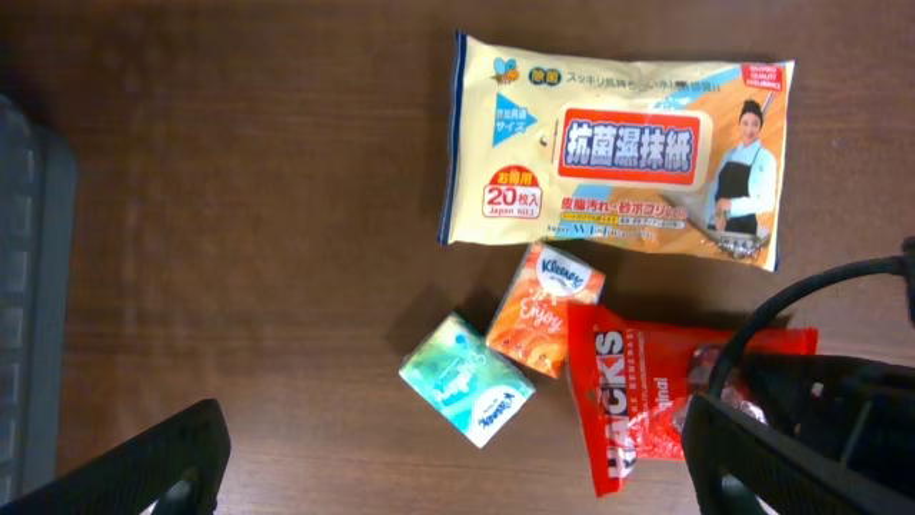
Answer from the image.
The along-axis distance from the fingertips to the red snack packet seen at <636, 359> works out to 15.1 centimetres.
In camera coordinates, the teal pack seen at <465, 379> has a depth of 29.8 centimetres.
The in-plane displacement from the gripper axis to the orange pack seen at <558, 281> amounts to 6.4 centimetres to the right and 7.2 centimetres down.
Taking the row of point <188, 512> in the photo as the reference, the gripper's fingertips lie above it.
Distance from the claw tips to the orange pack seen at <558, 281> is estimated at 21.4 centimetres.
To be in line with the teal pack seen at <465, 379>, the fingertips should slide 0.5 centimetres to the right.
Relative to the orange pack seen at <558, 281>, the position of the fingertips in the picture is lower.
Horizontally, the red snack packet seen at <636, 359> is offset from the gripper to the right.
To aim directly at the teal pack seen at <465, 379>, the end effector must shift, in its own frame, down.
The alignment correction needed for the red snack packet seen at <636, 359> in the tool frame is 10.7 centimetres to the right and 10.4 centimetres down.
